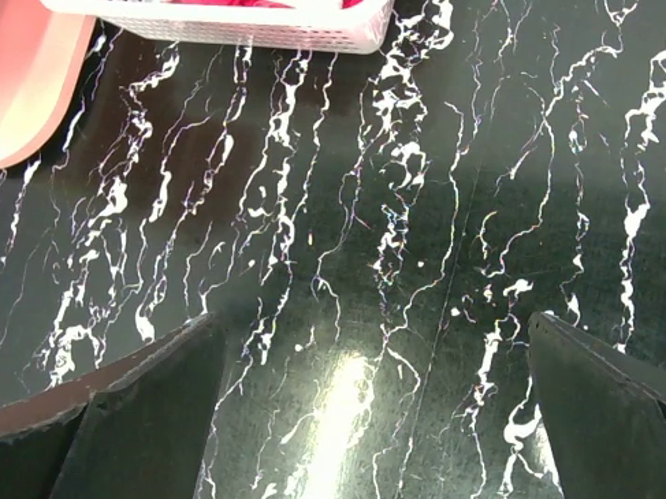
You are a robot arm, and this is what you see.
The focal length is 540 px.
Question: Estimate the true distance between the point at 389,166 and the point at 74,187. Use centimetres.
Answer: 34.1 cm.

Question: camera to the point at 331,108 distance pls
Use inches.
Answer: 19.8 in.

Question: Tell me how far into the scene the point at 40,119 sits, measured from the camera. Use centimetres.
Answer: 58.4 cm.

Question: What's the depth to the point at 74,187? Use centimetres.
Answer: 58.6 cm.

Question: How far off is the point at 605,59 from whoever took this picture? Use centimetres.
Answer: 42.7 cm.

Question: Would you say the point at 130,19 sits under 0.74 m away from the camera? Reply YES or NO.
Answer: YES.

